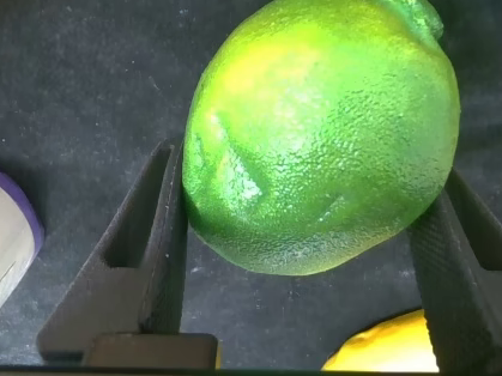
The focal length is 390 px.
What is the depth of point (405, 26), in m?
0.087
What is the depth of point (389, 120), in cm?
8.1
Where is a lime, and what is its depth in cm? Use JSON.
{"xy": [319, 127], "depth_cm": 8.0}
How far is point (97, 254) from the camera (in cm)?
8.7
